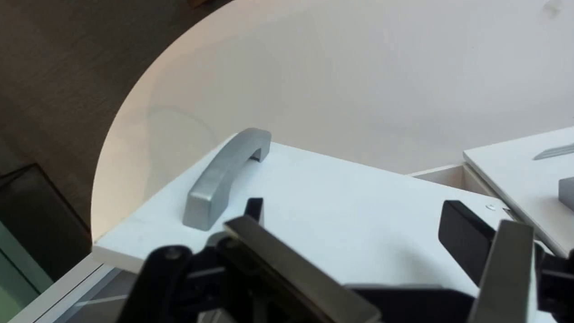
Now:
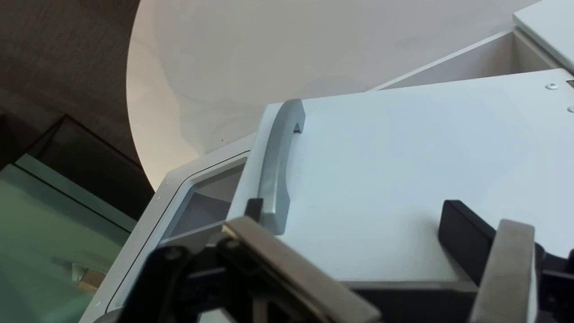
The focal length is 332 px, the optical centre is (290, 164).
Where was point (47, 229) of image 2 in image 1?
out of view
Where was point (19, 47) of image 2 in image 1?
[18, 92]
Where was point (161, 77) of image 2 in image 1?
[142, 139]
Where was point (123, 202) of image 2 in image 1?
[56, 269]
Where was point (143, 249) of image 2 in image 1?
[51, 308]
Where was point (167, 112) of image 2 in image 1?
[136, 174]
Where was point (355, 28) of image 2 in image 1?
[330, 136]
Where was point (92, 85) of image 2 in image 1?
[75, 141]
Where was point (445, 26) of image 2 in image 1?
[408, 152]
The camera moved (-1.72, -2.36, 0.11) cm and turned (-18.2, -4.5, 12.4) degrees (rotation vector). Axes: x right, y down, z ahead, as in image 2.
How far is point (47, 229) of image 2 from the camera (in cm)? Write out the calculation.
Same point in image 1: out of view, so can't triangulate
Depth by eye: about 141.8 cm
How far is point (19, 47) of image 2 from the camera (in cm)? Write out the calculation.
Same point in image 1: (18, 92)
Lens distortion: small
With the camera's turn undone = (18, 92) rotated by (18.2, 4.5, -12.4) degrees = (16, 42)
Disparity in y = 42 - 47 = -5 px, too small to triangulate
Depth by eye: about 139.2 cm
